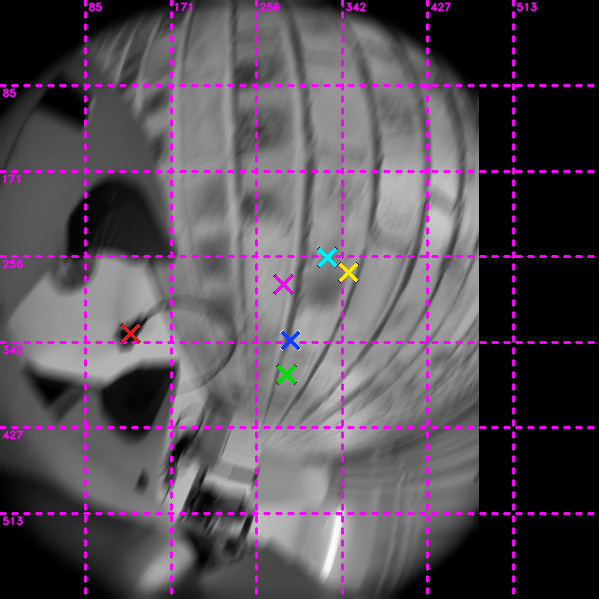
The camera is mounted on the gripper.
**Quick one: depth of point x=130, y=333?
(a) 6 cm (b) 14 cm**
(b) 14 cm

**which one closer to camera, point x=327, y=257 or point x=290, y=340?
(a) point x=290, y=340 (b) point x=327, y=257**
(b) point x=327, y=257

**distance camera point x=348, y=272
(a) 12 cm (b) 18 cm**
(a) 12 cm

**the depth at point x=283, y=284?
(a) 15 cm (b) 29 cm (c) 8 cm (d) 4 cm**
(a) 15 cm

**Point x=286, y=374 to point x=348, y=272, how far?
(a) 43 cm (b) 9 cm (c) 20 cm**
(c) 20 cm

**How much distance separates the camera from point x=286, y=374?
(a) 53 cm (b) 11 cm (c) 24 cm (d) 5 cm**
(c) 24 cm

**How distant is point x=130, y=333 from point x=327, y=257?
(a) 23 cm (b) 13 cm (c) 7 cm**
(a) 23 cm

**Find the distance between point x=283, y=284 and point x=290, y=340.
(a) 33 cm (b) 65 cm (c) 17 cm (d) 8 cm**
(d) 8 cm

